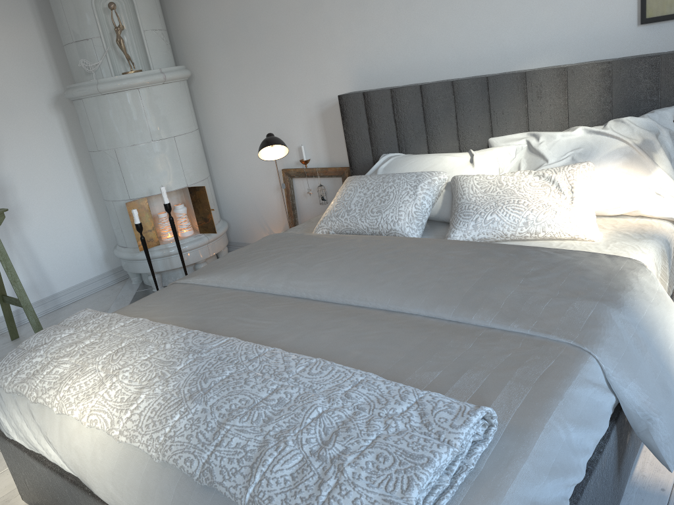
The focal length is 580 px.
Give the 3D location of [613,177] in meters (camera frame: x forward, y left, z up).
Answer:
(2.08, -0.98, 0.30)

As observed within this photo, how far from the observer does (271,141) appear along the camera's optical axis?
285 centimetres

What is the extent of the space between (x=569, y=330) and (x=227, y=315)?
3.19 ft

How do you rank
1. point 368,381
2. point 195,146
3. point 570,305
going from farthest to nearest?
point 195,146, point 570,305, point 368,381

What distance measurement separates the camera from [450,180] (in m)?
2.38

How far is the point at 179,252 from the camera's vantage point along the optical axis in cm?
348

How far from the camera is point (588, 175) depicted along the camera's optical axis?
2065 mm

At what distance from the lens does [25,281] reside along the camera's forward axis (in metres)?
3.72

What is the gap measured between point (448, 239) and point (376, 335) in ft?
2.31

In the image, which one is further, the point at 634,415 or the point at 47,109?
the point at 47,109

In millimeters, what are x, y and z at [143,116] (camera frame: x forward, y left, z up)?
(3451, 1142, 871)

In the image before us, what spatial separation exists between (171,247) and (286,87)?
1227mm

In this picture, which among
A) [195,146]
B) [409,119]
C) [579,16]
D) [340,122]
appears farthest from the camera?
[195,146]

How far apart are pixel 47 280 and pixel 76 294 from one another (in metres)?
0.21

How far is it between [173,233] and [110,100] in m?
0.85

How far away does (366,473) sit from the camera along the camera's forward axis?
0.97m

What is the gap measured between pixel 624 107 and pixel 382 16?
128 cm

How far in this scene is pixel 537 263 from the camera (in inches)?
67.1

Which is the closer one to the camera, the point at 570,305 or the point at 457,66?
the point at 570,305

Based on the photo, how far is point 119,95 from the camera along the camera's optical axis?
339 cm

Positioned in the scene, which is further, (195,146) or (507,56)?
(195,146)

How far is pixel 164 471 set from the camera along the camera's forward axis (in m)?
1.20

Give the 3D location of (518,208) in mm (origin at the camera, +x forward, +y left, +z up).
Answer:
(2001, -624, 189)
